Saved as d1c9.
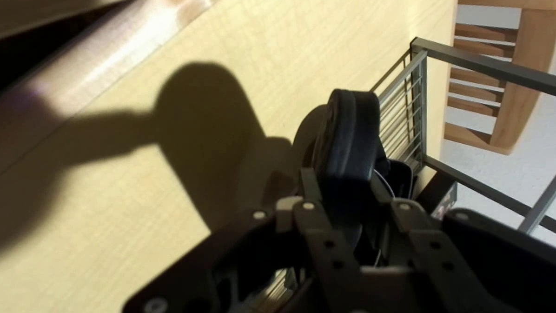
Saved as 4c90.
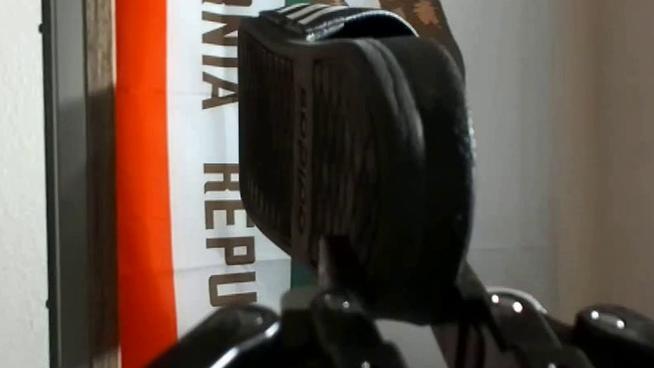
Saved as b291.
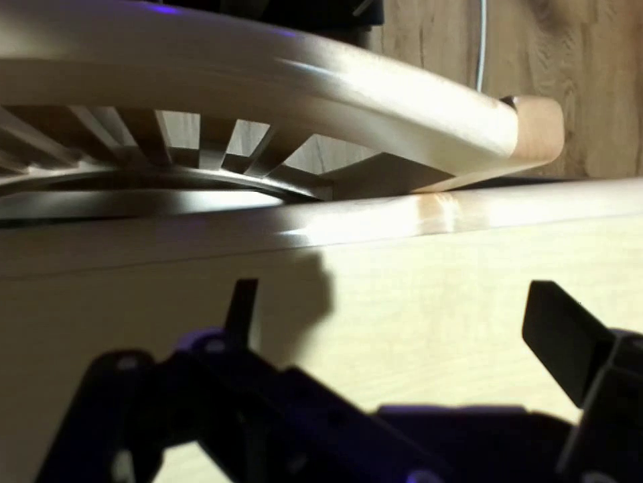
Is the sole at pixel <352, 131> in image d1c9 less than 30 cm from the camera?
Yep
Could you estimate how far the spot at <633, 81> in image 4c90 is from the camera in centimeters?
Roughly 129.8 cm
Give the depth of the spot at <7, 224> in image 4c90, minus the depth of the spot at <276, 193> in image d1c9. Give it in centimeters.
40.8 cm
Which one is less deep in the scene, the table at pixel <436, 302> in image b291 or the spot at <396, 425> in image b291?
The spot at <396, 425> in image b291
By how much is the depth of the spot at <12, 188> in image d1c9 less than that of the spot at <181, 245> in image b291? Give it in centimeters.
8.6 cm
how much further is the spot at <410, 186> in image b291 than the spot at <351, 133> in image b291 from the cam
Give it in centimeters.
Roughly 8.1 cm
